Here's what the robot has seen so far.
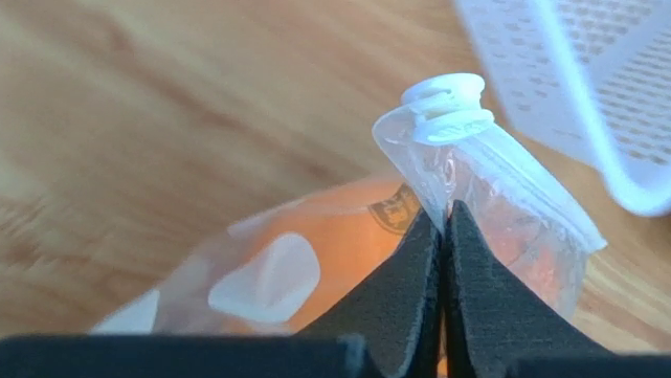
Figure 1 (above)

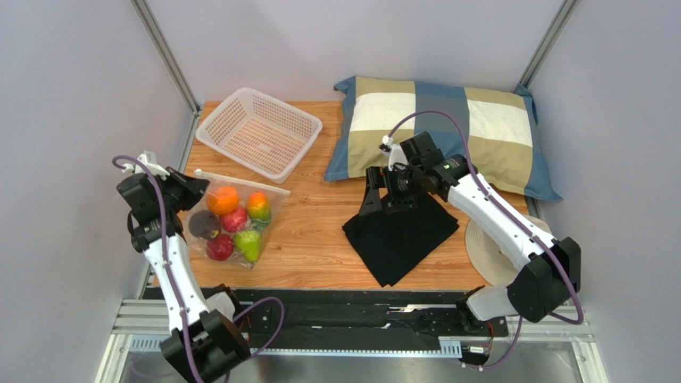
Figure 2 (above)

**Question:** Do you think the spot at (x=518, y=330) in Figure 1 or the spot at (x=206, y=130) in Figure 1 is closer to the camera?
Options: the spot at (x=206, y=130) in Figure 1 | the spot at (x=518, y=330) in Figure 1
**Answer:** the spot at (x=518, y=330) in Figure 1

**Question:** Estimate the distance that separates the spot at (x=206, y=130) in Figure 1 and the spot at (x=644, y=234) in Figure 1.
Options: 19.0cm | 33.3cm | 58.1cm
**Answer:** 33.3cm

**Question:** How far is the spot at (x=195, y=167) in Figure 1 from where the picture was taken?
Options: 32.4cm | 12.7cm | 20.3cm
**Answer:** 32.4cm

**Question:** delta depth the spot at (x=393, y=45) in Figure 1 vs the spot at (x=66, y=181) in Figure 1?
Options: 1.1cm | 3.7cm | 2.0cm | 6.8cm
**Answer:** 6.8cm

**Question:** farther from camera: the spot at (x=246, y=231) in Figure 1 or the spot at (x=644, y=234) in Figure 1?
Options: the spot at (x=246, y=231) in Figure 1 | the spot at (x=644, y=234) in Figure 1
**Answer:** the spot at (x=644, y=234) in Figure 1

